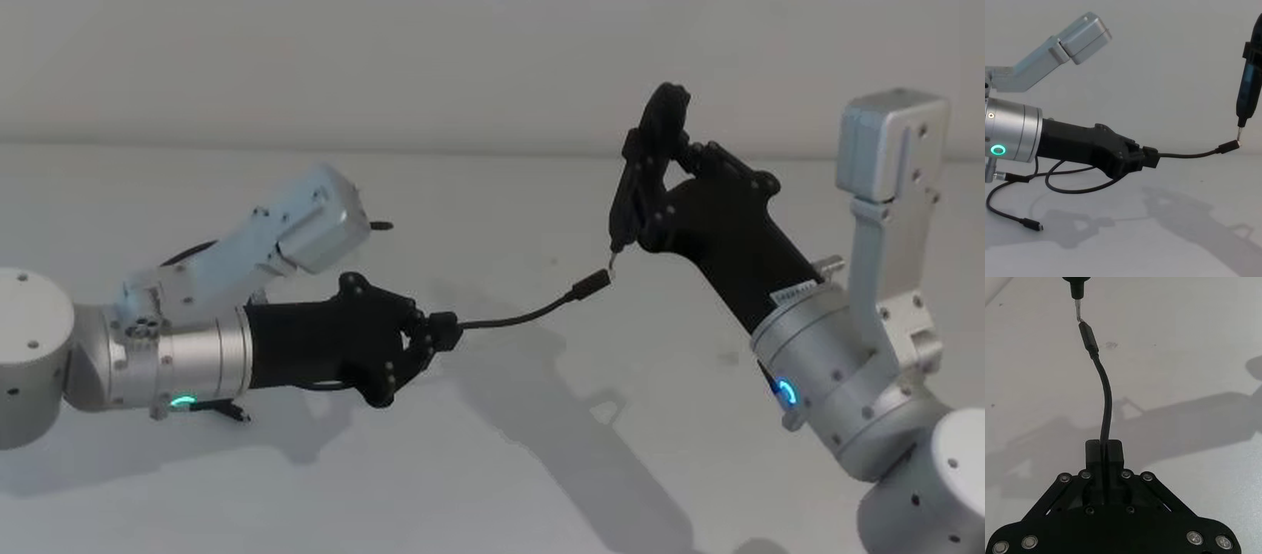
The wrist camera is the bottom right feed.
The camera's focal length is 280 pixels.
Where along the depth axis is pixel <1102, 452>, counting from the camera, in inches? 6.7
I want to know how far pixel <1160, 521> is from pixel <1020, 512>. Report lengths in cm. 21.0
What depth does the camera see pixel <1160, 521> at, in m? 0.117
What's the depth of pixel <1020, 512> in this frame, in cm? 27.8
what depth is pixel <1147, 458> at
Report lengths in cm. 29.7
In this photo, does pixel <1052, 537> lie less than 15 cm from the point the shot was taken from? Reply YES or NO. YES
